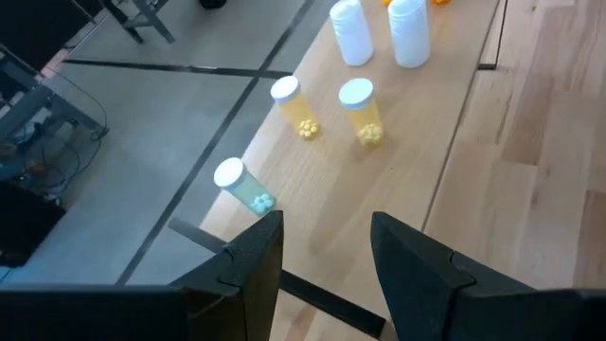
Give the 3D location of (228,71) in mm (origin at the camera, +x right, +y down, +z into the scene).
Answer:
(-586, -780, 2351)

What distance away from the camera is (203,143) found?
2006 millimetres

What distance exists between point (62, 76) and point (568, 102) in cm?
475.6

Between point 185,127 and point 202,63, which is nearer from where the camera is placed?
point 185,127

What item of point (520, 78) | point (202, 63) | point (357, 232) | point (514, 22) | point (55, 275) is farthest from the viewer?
point (202, 63)

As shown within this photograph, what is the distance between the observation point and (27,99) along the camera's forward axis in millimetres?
2225

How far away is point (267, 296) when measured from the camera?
7.8cm

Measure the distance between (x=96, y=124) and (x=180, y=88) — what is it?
31.38 inches

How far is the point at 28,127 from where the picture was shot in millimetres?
2390

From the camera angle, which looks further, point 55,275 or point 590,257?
point 55,275

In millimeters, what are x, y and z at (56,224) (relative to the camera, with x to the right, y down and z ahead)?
(-1797, 369, 2193)

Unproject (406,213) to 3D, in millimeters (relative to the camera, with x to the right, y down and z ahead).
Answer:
(77, 31, 231)

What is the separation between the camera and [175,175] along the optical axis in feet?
6.389

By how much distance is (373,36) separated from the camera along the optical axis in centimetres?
35.2

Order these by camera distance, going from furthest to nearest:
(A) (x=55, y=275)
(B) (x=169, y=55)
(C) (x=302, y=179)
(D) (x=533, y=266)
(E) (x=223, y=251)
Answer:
(B) (x=169, y=55), (A) (x=55, y=275), (D) (x=533, y=266), (C) (x=302, y=179), (E) (x=223, y=251)

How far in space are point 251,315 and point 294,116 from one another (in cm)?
23.8

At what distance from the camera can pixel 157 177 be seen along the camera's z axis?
2.008 meters

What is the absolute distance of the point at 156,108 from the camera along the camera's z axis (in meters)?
2.465

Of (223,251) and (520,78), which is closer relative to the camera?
(223,251)

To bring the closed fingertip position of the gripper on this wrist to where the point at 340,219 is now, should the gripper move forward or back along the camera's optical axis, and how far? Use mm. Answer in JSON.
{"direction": "forward", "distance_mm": 140}

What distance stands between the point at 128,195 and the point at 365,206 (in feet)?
7.120

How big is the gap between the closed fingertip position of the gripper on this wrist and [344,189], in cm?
15.5

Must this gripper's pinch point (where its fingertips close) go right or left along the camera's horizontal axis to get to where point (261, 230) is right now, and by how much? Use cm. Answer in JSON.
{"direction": "left", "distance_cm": 2.2}

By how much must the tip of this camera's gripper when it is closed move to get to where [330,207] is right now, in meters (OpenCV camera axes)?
(0.012, 0.010, 0.149)

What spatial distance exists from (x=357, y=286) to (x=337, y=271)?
0.019 metres

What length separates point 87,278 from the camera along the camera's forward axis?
177.8 centimetres

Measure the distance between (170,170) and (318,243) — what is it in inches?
77.33
